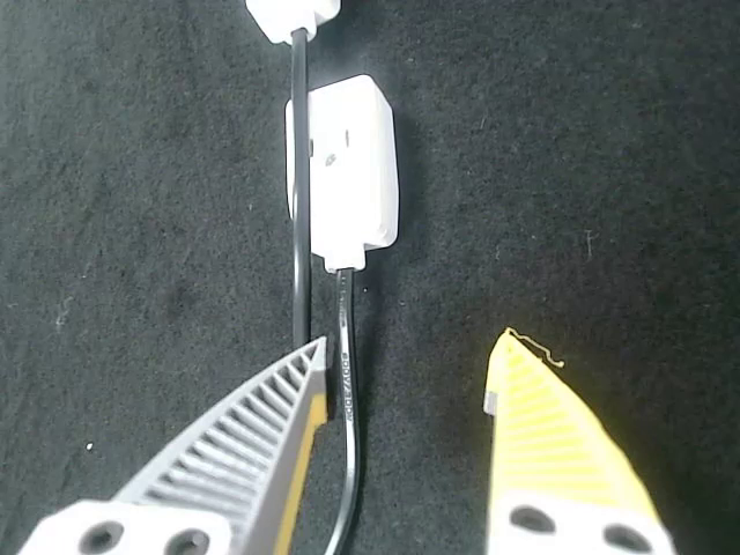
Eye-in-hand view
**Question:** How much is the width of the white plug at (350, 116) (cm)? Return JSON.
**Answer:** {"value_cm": 2.6}

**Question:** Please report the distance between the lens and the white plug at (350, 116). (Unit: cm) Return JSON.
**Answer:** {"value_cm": 15.3}

